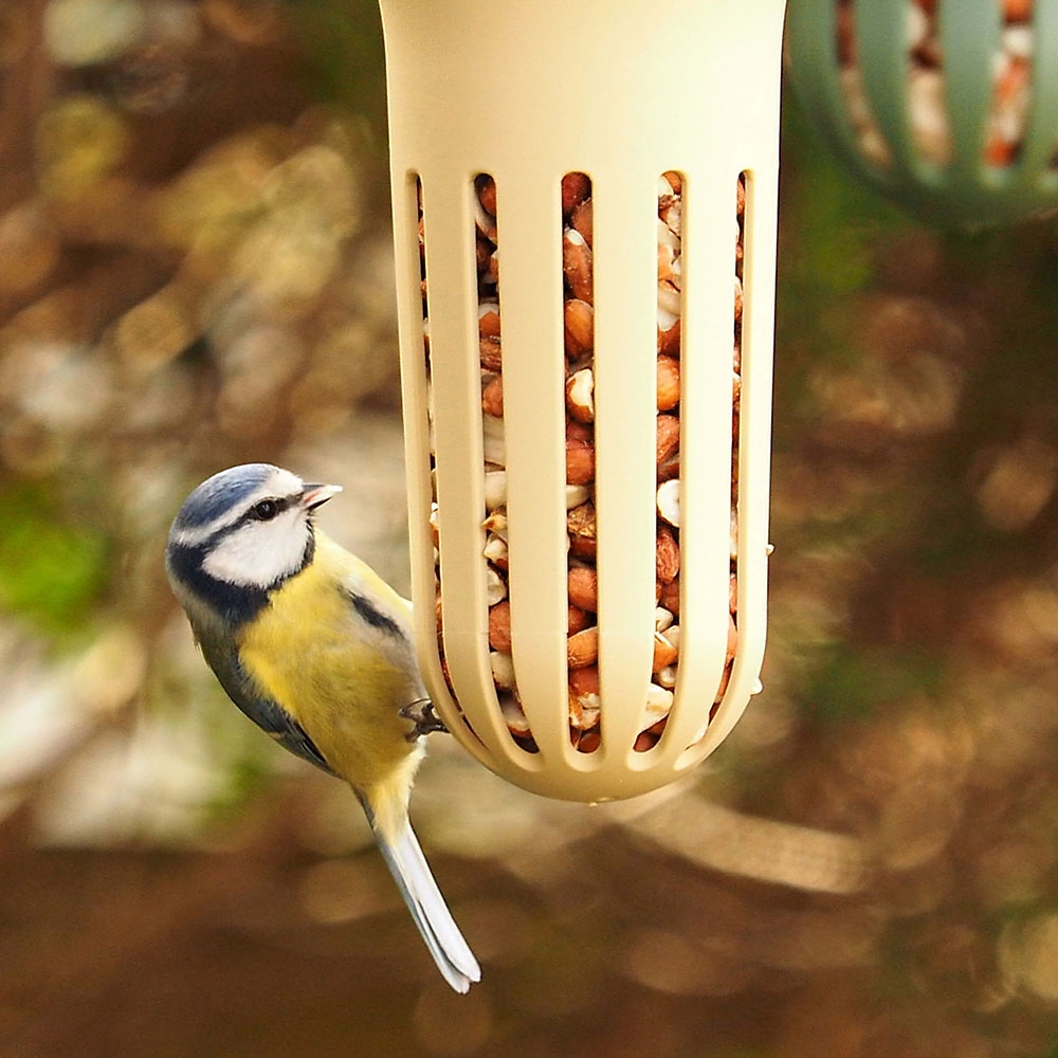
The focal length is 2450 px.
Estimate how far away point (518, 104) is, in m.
0.384
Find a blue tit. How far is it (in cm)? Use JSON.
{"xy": [314, 658], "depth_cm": 47.9}
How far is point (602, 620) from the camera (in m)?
0.402
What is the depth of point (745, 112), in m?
0.392
